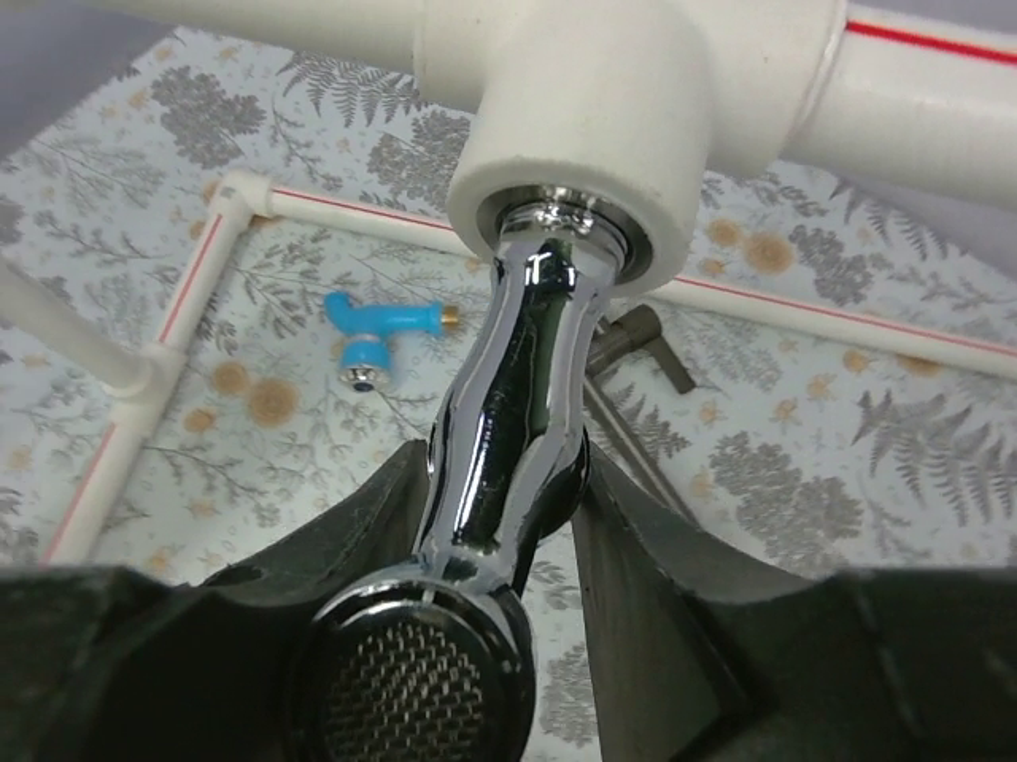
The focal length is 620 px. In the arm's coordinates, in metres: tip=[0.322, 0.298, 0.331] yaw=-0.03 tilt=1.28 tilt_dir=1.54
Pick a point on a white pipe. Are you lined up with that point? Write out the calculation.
White pipe: pixel (29, 305)
Where the gripper would land if lowered vertically: (497, 456)
Error right in the image ~ -0.252 m
Error up in the image ~ 0.129 m
Image right, in the arm's axes = (cos(yaw), sin(yaw)) = (cos(-0.03), sin(-0.03)) = (1.000, -0.030)
Image up, in the arm's axes = (-sin(yaw), cos(yaw)) = (0.030, 1.000)
Move = error right * image right + error up * image up = -0.252 * (1.000, -0.030) + 0.129 * (0.030, 1.000) = (-0.248, 0.137) m
New position = tip + move = (0.322, 0.298) + (-0.248, 0.137) = (0.074, 0.435) m
Length of the move = sqrt((-0.248)**2 + 0.137**2) = 0.283 m
Lined up (within 0.02 m)? 0.283 >= 0.02, so no
